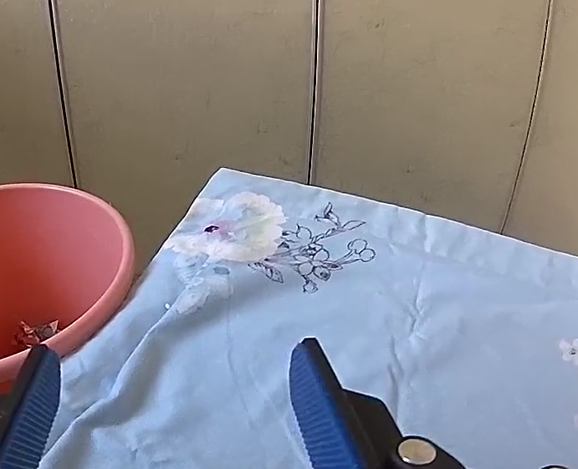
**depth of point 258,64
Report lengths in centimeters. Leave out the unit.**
74.8

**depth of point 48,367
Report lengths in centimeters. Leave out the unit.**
10.4

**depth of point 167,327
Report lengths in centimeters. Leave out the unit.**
28.2

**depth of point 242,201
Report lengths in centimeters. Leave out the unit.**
38.9

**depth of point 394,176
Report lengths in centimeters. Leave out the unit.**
87.1

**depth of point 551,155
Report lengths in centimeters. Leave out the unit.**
87.2

